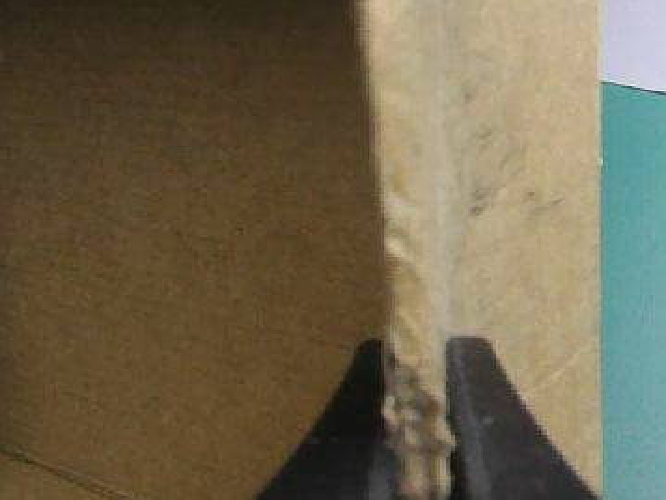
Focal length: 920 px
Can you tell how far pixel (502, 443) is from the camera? The depth is 92 millimeters.
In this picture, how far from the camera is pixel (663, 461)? 460 millimeters from the camera.
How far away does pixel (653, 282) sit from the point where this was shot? Approximately 508 millimeters.
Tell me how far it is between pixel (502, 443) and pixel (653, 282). roughly 447 millimeters
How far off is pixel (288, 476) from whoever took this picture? Roughly 88 millimeters.
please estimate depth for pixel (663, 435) 466 millimeters or so.
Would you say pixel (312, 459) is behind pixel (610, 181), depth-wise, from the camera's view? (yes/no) No.
